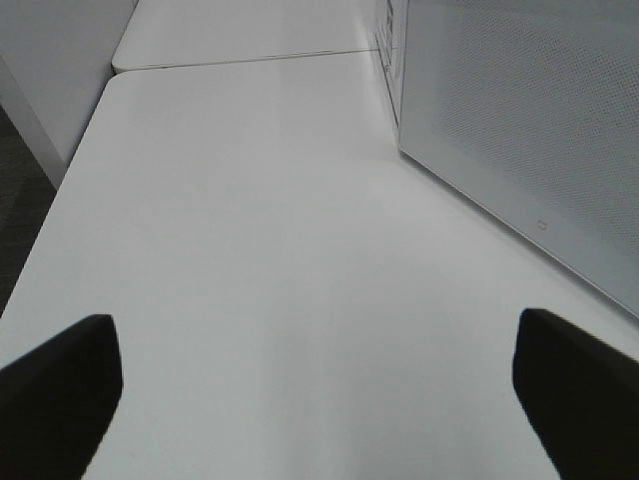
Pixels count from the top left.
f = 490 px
Input: Which one is less deep in the scene, pixel 318,149 or pixel 187,295?
Options: pixel 187,295 | pixel 318,149
Output: pixel 187,295
Input: How far is pixel 594,428 from me, looking through this camera?
Options: 14 centimeters | 32 centimeters | 9 centimeters | 21 centimeters
Output: 9 centimeters
Input: Identify the one closer to the camera: pixel 478,94 or pixel 65,204.
Options: pixel 65,204 | pixel 478,94
Output: pixel 478,94
